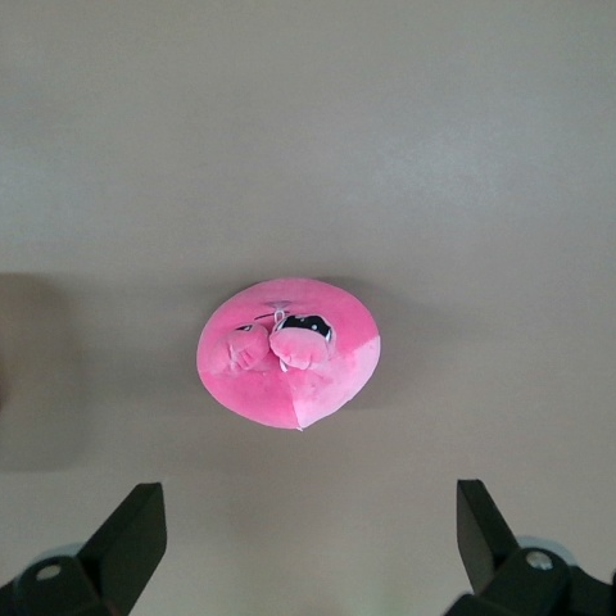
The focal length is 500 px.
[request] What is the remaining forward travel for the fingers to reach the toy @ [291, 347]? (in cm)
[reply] 25.4 cm or so.
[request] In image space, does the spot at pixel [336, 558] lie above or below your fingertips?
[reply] The spot at pixel [336, 558] appears below the fingertips in the shot.
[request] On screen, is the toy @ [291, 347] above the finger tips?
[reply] Yes.
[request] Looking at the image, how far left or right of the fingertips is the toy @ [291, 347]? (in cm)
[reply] For the toy @ [291, 347]: 3.1 cm to the left.
